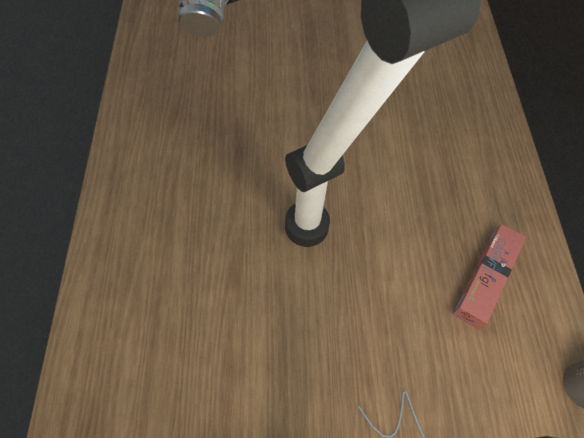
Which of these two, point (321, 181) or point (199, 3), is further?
point (199, 3)

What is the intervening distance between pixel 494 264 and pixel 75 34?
2.038 m

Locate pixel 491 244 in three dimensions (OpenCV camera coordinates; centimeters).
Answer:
(32.2, 4.2, 77.1)

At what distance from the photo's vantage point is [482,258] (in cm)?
77.0

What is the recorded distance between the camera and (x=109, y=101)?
935 millimetres

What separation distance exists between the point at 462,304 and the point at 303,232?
0.873 feet

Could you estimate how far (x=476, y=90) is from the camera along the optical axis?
981mm

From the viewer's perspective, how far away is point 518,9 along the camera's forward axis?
226.3cm

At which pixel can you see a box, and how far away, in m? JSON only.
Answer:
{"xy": [490, 277], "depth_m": 0.743}

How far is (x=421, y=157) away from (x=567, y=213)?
1.130 m

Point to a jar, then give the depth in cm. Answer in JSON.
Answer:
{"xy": [202, 8], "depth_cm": 70.1}

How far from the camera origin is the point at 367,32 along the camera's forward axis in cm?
35.5

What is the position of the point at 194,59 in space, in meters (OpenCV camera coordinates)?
(-0.204, -0.333, 0.998)

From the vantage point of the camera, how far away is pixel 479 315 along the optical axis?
713 mm

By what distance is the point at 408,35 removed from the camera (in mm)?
316

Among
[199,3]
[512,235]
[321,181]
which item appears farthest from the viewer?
[512,235]

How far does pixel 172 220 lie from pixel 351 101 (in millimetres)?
465

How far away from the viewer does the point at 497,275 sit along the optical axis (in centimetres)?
74.6
